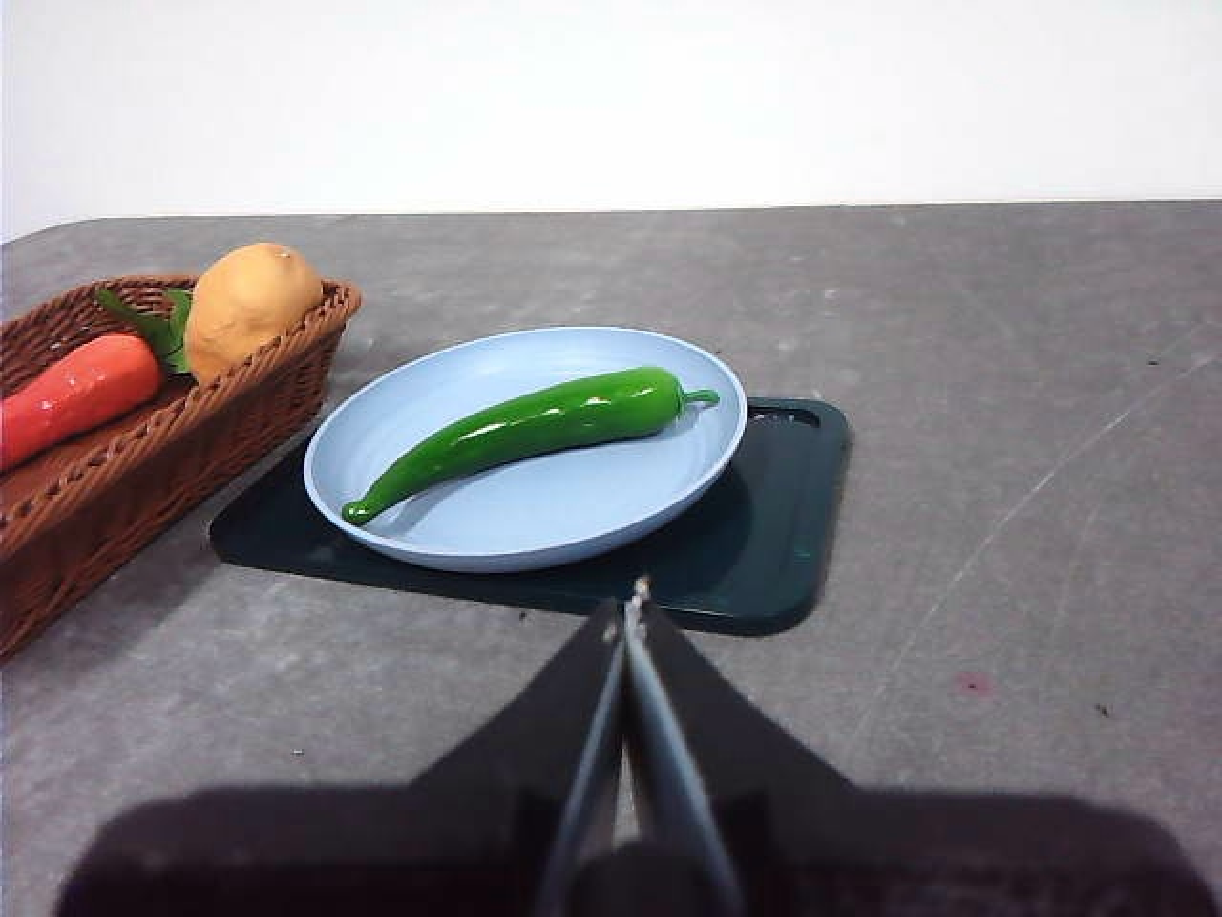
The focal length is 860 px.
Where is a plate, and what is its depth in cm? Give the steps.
Position in the image: (562, 507)
Opposite edges: (309, 493), (745, 406)
Size in the image = sqrt((745 - 309)^2 + (493 - 406)^2) = 445 px
Physical size: about 18.8 cm
Distance = focal length * physical size / size in the image = 860 * 18.8 / 445 = 36.3 cm
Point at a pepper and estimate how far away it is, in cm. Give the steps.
Position in the image: (631, 402)
Opposite edges: (375, 480), (680, 386)
Size in the image = sqrt((680 - 375)^2 + (480 - 386)^2) = 319 px
Physical size: about 14.2 cm
Distance = focal length * physical size / size in the image = 860 * 14.2 / 319 = 38.3 cm
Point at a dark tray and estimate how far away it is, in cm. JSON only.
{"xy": [736, 564], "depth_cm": 33.2}
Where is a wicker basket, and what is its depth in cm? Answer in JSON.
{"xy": [96, 497], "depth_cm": 33.0}
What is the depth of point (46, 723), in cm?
30.1
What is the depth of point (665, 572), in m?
0.33
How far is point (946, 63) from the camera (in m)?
0.63
